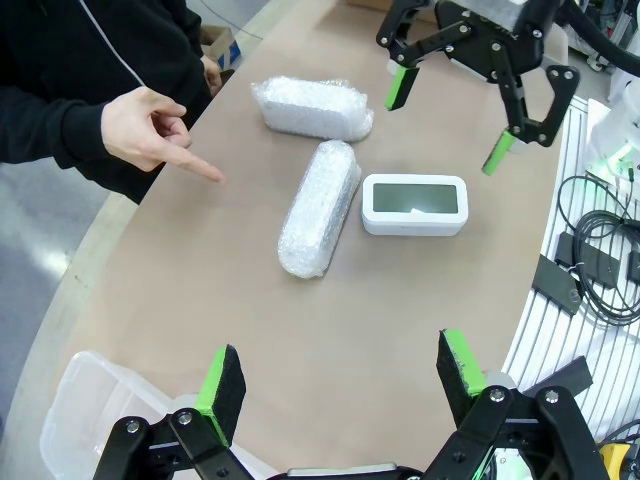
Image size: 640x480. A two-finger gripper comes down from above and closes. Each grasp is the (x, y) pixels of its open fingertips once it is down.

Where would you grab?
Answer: [[289, 199], [351, 220]]

